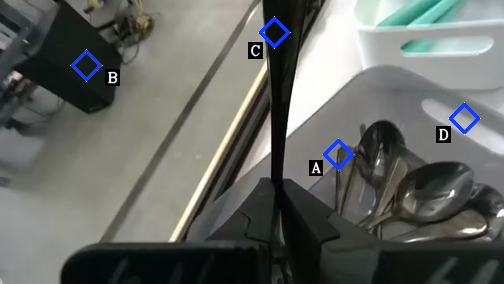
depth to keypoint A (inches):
9
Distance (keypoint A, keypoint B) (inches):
88
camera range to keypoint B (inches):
75
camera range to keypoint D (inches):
9
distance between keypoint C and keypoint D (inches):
9
